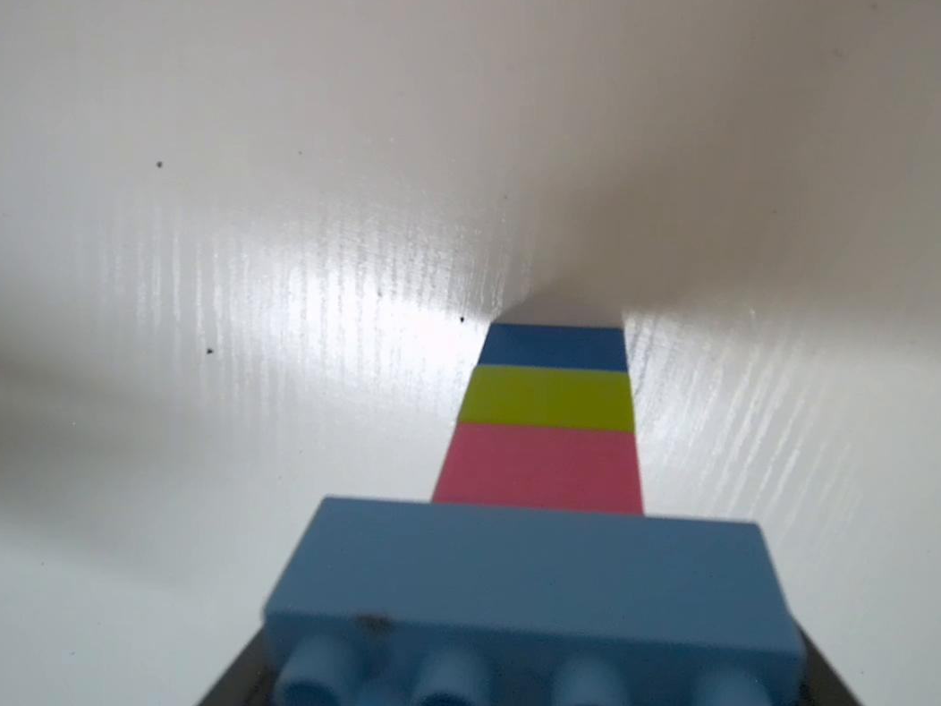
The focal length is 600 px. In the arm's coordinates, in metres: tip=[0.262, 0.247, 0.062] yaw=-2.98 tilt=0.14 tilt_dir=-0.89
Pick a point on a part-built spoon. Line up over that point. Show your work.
Part-built spoon: pixel (545, 414)
Spot straight below the gripper: (518, 634)
Offset right in the picture ≈ 0.003 m
Offset up in the picture ≈ 0.025 m
Picture right, in the arm's axes = (cos(yaw), sin(yaw)) = (cos(-2.98), sin(-2.98)) = (-0.987, -0.161)
Picture up, in the arm's axes = (-sin(yaw), cos(yaw)) = (0.161, -0.987)
Move = offset right × picture right + offset up × picture up = 0.003 × (-0.987, -0.161) + 0.025 × (0.161, -0.987) = (0.001, -0.025) m
Goal = tip + move = (0.262, 0.247) + (0.001, -0.025) = (0.263, 0.222) m
Distance to move = √(0.001² + (-0.025)²) = 0.025 m
Lined up already (within 0.02 m)? 0.025 ≥ 0.02, so no
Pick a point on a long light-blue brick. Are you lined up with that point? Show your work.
Long light-blue brick: pixel (530, 589)
Spot straight below the gripper: (518, 634)
Offset right in the picture ≈ 0.003 m
Offset up in the picture ≈ 0.030 m
Picture right, in the arm's axes = (cos(yaw), sin(yaw)) = (cos(-2.98), sin(-2.98)) = (-0.987, -0.161)
Picture up, in the arm's axes = (-sin(yaw), cos(yaw)) = (0.161, -0.987)
Move = offset right × picture right + offset up × picture up = 0.003 × (-0.987, -0.161) + 0.030 × (0.161, -0.987) = (0.002, -0.030) m
Goal = tip + move = (0.262, 0.247) + (0.002, -0.030) = (0.264, 0.217) m
Distance to move = √(0.002² + (-0.030)²) = 0.030 m
Lined up (within 0.02 m)? 0.030 ≥ 0.02, so no
